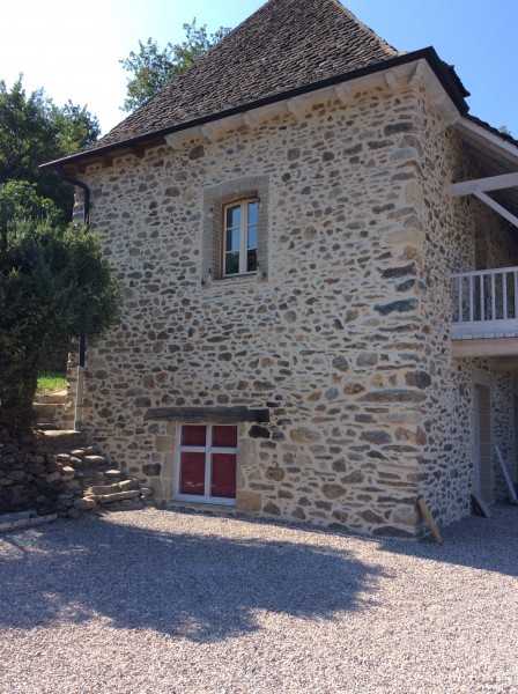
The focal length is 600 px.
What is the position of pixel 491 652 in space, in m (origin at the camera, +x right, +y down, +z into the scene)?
(1.43, 1.88, 3.65)

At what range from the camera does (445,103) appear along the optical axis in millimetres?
7781

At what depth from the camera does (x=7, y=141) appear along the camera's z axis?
851 inches

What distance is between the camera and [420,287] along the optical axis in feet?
23.1

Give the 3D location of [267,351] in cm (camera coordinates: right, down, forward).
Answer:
(11, 5, 784)

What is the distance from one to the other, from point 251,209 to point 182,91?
2896mm

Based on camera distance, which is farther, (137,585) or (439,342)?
(439,342)

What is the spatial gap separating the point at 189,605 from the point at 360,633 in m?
1.26

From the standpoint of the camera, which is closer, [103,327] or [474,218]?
[103,327]

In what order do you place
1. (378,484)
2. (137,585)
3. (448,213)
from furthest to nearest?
(448,213) > (378,484) > (137,585)

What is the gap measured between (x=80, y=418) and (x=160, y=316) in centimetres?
201

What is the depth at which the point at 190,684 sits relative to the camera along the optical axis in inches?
122

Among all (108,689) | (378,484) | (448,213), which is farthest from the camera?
(448,213)

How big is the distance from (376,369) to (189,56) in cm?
1758

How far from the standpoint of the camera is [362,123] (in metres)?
7.47

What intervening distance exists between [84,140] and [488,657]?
23.8 m

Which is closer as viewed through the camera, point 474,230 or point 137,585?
point 137,585

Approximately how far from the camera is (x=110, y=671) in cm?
324

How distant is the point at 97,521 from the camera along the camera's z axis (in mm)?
7156

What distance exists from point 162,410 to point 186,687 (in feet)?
18.6

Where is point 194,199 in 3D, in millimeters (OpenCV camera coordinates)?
(-946, -2173, 8781)

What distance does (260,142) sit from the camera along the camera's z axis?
8.26 meters

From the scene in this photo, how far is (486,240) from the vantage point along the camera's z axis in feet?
32.0
